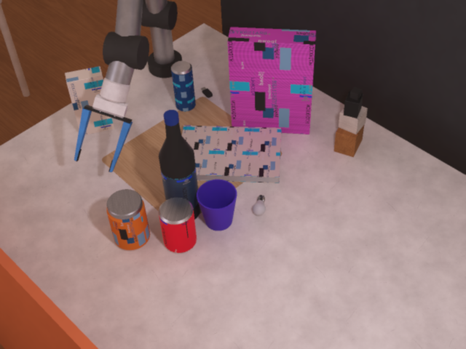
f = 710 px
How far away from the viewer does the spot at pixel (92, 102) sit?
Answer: 1.74 m
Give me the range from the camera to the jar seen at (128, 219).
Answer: 1.48 m
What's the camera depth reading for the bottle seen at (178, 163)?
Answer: 1.47 m
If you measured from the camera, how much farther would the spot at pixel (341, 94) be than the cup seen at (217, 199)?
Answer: 0.37 m
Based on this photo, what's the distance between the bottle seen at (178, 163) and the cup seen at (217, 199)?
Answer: 0.18 m
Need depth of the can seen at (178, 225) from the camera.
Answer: 1.47 m
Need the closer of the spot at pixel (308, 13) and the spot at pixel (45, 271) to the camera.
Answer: The spot at pixel (45, 271)
